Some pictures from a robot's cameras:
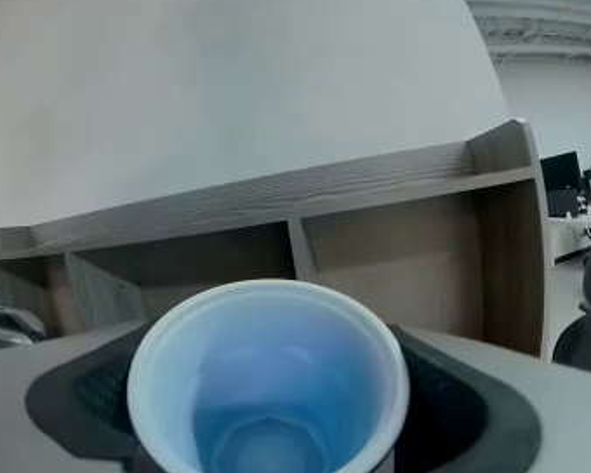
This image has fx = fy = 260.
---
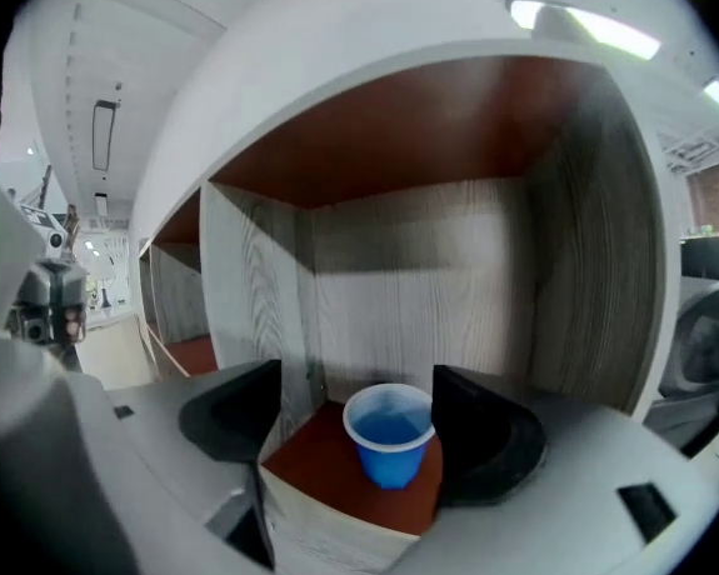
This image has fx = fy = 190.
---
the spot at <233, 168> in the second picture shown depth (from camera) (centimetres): 10.9
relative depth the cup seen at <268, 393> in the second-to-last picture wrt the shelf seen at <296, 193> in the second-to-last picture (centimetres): -25.2
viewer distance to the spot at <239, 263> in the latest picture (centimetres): 14.5
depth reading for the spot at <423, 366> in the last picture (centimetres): 19.5
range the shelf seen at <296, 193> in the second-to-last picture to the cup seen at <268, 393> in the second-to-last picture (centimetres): 28.3
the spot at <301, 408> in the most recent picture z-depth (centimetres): 21.1
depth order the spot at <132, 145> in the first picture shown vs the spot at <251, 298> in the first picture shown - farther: spot at <132, 145> in the first picture shown
